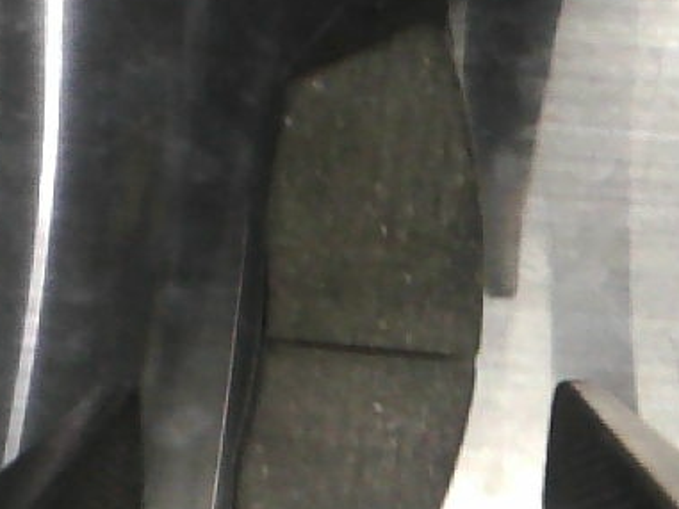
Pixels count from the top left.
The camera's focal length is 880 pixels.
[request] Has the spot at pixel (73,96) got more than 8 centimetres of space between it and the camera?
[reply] Yes.
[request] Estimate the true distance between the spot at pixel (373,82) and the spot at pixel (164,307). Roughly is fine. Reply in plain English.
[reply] Roughly 6 centimetres.
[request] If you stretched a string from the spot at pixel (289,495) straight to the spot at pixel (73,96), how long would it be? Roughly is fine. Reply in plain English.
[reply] ~8 centimetres
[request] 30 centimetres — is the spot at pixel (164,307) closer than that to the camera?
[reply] Yes.
